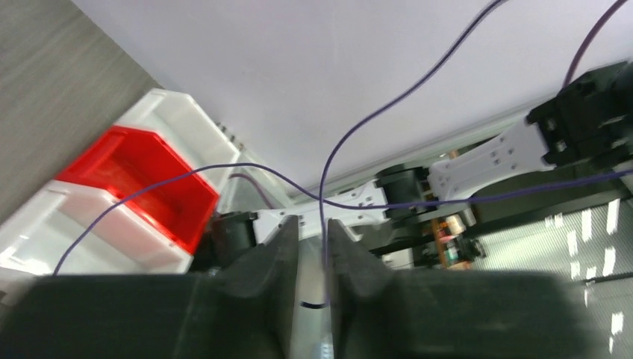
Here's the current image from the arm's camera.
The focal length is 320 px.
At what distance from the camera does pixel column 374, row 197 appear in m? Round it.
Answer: 0.48 m
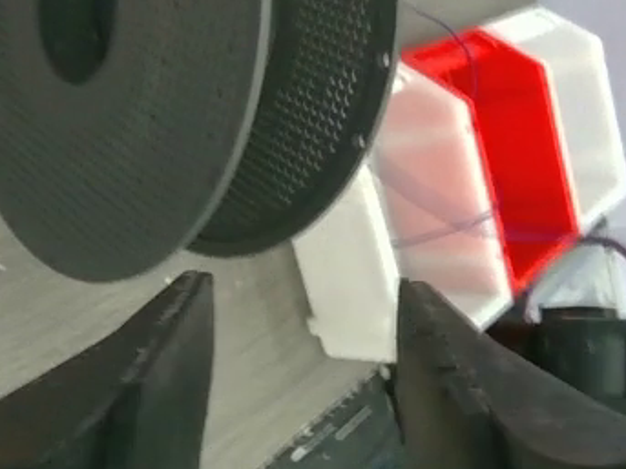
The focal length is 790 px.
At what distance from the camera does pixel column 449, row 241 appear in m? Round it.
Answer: 0.54 m
